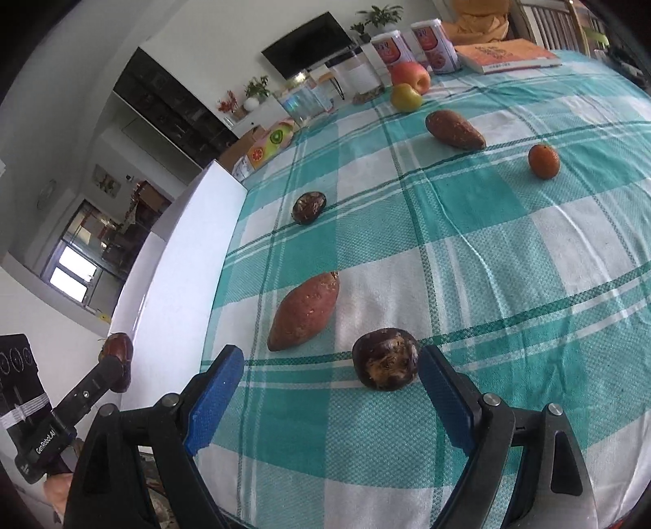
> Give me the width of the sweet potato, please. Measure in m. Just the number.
0.039
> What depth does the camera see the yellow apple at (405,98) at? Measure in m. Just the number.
0.283
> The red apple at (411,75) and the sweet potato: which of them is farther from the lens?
red apple
